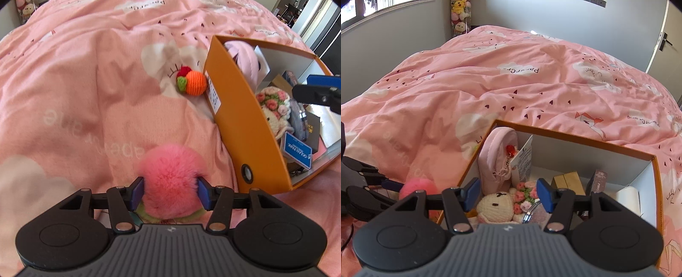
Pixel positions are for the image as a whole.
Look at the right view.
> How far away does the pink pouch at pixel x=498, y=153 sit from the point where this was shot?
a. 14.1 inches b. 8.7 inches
b.
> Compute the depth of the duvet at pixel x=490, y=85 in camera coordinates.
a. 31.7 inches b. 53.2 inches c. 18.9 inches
c.
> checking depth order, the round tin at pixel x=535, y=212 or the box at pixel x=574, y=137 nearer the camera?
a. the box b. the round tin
b.
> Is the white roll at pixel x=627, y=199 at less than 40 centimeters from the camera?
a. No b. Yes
b.
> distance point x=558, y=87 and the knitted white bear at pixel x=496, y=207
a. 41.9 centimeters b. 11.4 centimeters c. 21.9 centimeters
a.
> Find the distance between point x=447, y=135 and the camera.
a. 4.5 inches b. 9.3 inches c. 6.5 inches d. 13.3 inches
d.
